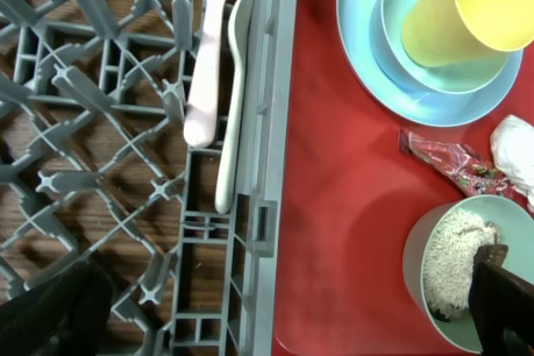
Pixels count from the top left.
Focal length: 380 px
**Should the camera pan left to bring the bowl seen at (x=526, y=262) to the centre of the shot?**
No.

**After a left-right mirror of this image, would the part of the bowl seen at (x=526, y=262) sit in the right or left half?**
Left.

